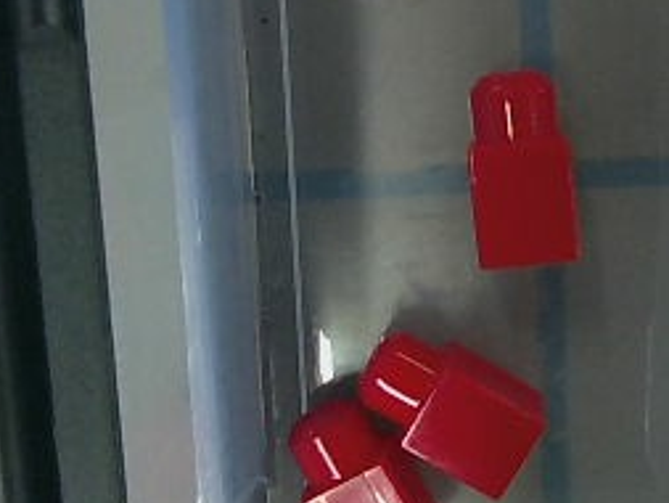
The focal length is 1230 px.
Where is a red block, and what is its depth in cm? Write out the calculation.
Location: (474, 422)
Opposite edges: (368, 361), (527, 451)
Apparent size = √((527 - 368)² + (451 - 361)²) = 183 px
Physical size ≈ 5.8 cm
Distance from the camera = focal length · physical size / apparent size = 1230 · 5.8 / 183 = 39.0 cm
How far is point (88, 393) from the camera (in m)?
0.249
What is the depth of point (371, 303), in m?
0.411
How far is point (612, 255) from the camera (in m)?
0.411
